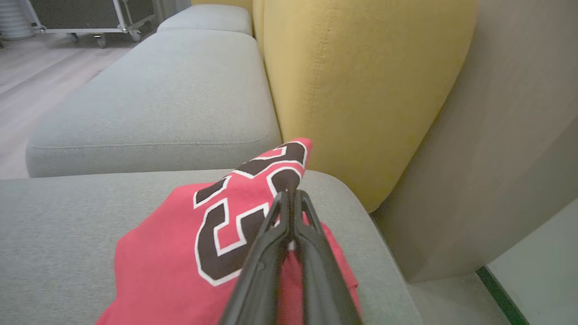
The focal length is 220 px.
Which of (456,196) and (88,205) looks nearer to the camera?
(88,205)

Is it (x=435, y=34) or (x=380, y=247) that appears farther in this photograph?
(x=435, y=34)

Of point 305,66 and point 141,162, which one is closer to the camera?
point 305,66

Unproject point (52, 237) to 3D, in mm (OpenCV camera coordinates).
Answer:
(-278, 67, 248)

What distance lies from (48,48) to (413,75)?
340.3cm

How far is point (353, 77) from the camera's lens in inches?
14.43

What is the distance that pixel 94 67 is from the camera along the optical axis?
1761 mm

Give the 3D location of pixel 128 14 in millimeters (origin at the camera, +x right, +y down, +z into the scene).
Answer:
(-1401, -1450, 1853)

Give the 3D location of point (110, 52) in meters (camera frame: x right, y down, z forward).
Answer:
(-1.721, -1.239, 2.064)

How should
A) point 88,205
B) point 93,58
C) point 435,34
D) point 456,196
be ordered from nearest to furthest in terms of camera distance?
point 88,205
point 435,34
point 456,196
point 93,58

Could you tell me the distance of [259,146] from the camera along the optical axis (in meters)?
0.510

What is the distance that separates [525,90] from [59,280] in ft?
2.127

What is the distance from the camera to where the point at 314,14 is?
369 millimetres

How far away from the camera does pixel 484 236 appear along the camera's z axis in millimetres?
468

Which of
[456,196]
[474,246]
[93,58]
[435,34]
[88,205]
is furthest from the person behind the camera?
[93,58]

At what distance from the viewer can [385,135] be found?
0.450 m

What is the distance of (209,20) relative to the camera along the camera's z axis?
149.5 centimetres

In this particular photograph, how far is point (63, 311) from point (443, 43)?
1.940 ft

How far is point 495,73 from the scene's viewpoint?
1.188 feet

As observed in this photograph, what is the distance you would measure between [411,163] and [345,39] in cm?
36.0

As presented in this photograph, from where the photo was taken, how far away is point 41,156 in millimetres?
428

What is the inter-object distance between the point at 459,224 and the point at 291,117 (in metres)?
0.419

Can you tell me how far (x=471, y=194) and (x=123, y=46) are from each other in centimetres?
305.9
